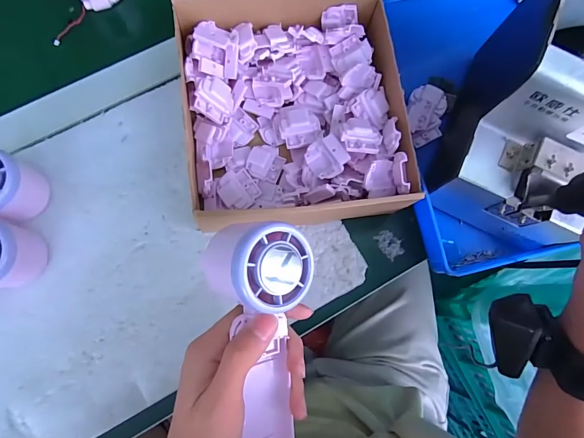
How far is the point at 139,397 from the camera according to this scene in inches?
12.75

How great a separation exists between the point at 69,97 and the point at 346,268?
34.0 cm

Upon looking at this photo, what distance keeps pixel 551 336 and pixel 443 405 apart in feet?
1.044

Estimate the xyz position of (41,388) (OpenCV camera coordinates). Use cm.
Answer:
(-22.2, 15.1, 31.4)

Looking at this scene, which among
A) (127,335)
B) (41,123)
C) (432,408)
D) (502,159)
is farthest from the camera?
(432,408)

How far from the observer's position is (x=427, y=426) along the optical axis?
317 mm

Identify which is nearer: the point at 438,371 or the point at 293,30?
the point at 293,30

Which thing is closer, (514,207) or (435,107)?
(514,207)

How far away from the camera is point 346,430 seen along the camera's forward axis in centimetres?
38.9

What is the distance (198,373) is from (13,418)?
21.8 cm

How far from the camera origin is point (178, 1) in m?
0.323

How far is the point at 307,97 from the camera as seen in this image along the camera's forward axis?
36.3 centimetres

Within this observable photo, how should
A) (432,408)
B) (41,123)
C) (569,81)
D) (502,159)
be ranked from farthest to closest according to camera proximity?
(432,408)
(41,123)
(502,159)
(569,81)

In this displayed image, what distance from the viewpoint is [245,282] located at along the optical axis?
202 mm

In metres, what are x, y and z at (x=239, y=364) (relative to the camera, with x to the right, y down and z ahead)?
(-0.031, 0.085, 0.207)

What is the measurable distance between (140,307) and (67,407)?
10.5cm

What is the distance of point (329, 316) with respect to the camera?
0.346 metres

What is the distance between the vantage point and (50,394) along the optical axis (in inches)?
12.34

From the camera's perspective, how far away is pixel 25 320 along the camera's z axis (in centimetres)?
32.1

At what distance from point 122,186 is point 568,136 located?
38.7 cm

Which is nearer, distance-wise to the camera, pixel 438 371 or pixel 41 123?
pixel 41 123

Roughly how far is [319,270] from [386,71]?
0.655ft

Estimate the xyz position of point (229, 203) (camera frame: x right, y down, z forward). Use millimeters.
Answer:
(-57, -14, 333)
